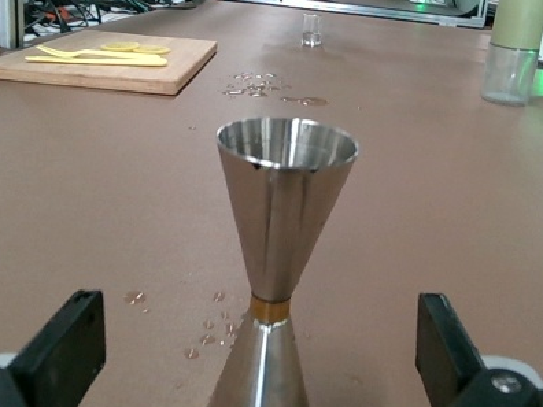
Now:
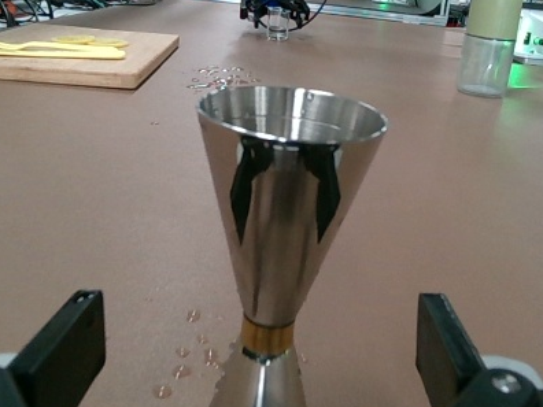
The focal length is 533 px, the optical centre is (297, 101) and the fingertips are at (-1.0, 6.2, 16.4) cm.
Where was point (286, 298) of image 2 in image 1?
[282, 281]
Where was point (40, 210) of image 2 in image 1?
[93, 205]
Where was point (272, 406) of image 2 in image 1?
[271, 362]
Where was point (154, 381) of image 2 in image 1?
[185, 345]
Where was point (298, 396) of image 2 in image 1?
[292, 356]
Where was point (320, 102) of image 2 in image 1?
[311, 130]
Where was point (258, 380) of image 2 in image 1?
[262, 342]
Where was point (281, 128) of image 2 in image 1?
[281, 150]
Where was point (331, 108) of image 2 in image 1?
[319, 135]
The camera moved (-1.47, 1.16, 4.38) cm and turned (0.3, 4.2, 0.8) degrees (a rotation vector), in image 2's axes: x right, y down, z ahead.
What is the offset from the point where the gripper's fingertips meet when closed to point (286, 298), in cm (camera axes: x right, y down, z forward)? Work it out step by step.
Match in image 1: (282, 281)
Lens distortion: small
With the camera's turn undone = (282, 281) rotated by (-0.3, -4.2, -0.8) degrees = (245, 285)
Disparity in x = 245 - 286 = -41 px
Pixels from centre = 245 - 297 = -52 px
Depth = (focal length * move right - pixels from centre * move ahead) / disparity = (533 * (-1.47) - (-52) * 4.38) / (-41) = (-783.51 - (-227.76)) / (-41) = -555.75 / (-41) = 13.6 cm
Right of the camera = (x - centre x) * depth / focal length = (286 - 297) * 13.6 / 533 = -0.3 cm
Down from the camera = (y - centre y) * depth / focal length = (298 - 101) * 13.6 / 533 = 5.0 cm
From the fingertips = (right, down, depth) - fingertips = (-0.3, 5.0, 13.6) - (-1.0, 6.2, 16.4) = (0.7, -1.2, -2.8) cm
Between the fingers? maybe
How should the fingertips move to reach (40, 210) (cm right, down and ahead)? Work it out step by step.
Match in image 1: (93, 205)
Lens distortion: small
With the camera's turn undone = (93, 205) rotated by (-0.3, -4.2, -0.8) degrees = (48, 214)
Disparity in x = 48 - 40 = 8 px, too small to triangulate
Depth by eye ~ 30.4 cm
Right of the camera ~ -14.8 cm
Down from the camera ~ 6.3 cm
From the fingertips = (right, down, depth) - fingertips = (-14.8, 6.3, 30.4) - (-1.0, 6.2, 16.4) = (-13.8, 0.1, 14.0) cm
Between the fingers? no
